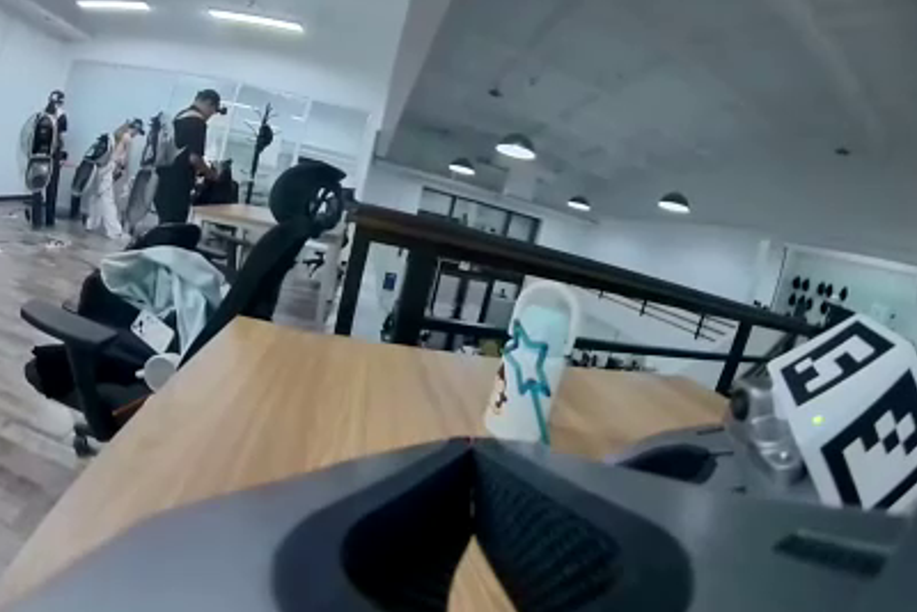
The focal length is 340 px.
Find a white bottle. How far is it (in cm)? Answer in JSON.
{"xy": [544, 310], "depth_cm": 44.4}
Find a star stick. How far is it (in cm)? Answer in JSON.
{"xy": [523, 370], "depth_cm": 42.8}
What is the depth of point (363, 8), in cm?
376.5
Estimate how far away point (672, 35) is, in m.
2.919
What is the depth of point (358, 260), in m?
0.753
